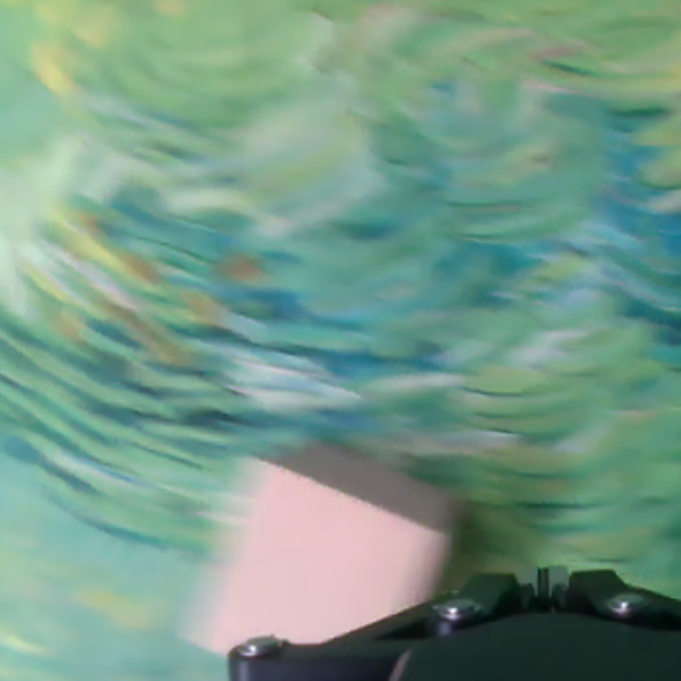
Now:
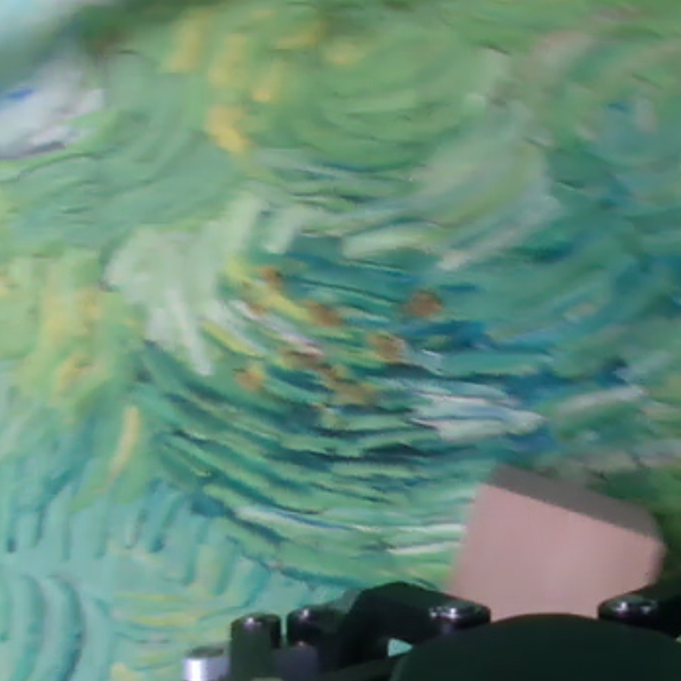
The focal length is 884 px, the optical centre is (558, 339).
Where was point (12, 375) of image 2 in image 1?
out of view
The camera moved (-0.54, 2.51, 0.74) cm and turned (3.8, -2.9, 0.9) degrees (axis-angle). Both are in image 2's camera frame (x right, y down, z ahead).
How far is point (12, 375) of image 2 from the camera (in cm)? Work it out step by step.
In image 1: out of view, so can't triangulate
Depth by eye ≈ 32.8 cm
